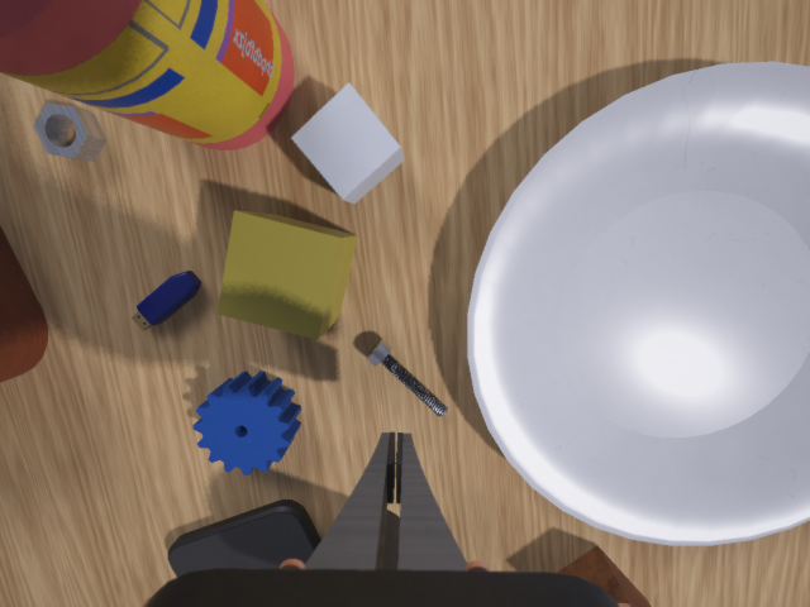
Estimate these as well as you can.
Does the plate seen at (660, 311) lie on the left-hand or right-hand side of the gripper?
right
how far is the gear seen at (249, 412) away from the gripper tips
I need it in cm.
7
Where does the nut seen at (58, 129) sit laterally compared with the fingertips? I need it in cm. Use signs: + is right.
-14
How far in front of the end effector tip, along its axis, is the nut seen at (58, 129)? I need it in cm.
5
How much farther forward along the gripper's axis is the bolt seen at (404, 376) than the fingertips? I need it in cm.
4
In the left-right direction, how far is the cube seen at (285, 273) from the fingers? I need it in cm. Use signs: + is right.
-4
